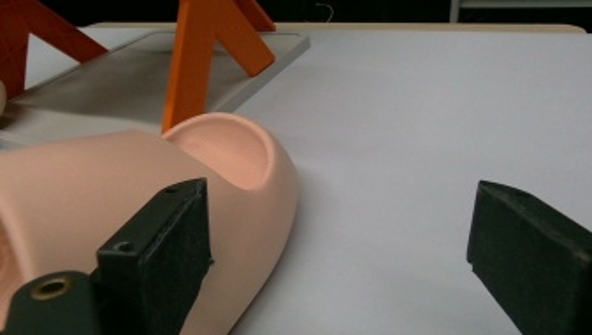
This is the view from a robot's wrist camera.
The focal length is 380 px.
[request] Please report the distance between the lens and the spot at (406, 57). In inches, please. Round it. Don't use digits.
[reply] Fourteen inches.
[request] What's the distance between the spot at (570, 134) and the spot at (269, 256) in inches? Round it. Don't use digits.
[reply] Eight inches.
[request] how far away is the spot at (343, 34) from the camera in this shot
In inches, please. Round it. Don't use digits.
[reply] Seventeen inches.
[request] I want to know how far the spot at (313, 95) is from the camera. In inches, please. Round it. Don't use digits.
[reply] Twelve inches.
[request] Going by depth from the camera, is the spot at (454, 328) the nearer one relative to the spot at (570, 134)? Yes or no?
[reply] Yes.
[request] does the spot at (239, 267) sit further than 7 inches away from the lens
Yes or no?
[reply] No.
